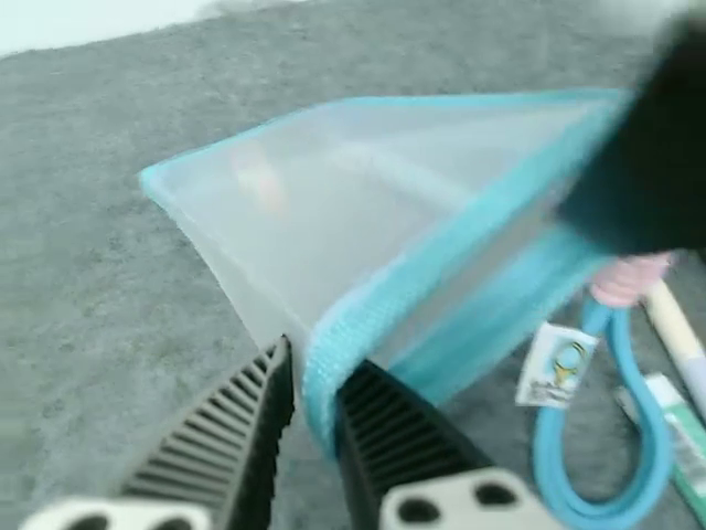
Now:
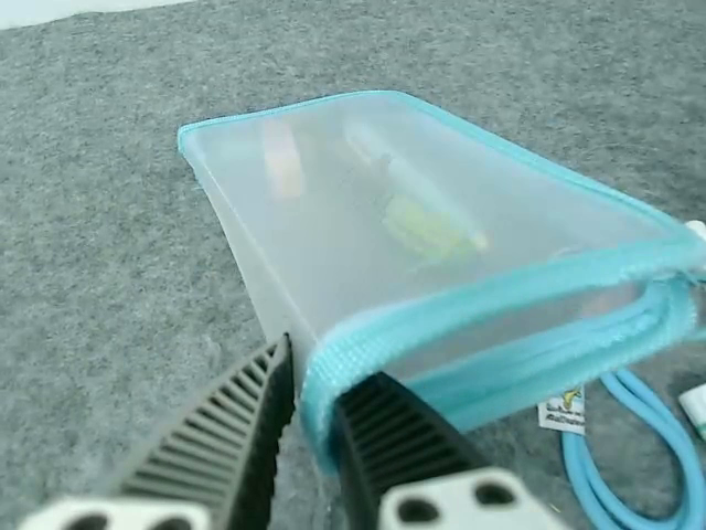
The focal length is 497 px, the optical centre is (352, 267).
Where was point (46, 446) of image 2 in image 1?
[5, 492]
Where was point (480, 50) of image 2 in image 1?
[416, 68]
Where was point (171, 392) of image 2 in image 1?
[127, 430]
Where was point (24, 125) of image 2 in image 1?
out of view
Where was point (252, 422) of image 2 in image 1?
on the gripper
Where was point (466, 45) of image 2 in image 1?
[402, 65]
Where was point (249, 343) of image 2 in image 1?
[203, 373]
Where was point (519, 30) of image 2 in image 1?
[452, 47]
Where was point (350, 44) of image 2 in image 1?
[291, 70]
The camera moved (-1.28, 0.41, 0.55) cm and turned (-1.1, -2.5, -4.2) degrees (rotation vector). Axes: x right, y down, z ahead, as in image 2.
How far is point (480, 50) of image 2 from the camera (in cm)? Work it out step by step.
Same point in image 1: (416, 68)
Lens distortion: small
Without the rotation = (416, 68) rotated by (1.1, 2.5, 4.2) degrees = (454, 61)
Disparity in x = 454 - 480 = -26 px
Pixels from centre = 454 - 352 = 102 px
Depth = (focal length * move right - pixels from centre * move ahead) / disparity = (497 * (-1.28) - 102 * 0.55) / (-26) = (-636.16 - 56.1) / (-26) = -692.26 / (-26) = 26.6 cm
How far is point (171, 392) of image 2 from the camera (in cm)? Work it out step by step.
Same point in image 1: (127, 430)
Lens distortion: small
Without the rotation = (127, 430) rotated by (1.1, 2.5, 4.2) degrees = (143, 401)
Disparity in x = 143 - 171 = -28 px
Pixels from centre = 143 - 352 = -209 px
Depth = (focal length * move right - pixels from centre * move ahead) / disparity = (497 * (-1.28) - (-209) * 0.55) / (-28) = (-636.16 - (-114.95)) / (-28) = -521.21 / (-28) = 18.6 cm
